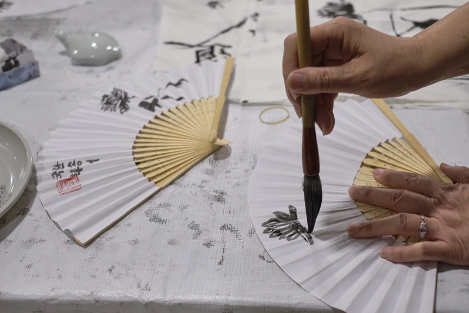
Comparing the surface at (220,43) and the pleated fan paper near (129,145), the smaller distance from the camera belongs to the pleated fan paper near (129,145).
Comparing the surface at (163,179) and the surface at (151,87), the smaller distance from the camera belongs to the surface at (163,179).
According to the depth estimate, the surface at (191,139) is 64.6 cm from the camera.
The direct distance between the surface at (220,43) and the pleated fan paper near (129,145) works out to 22.9 cm.
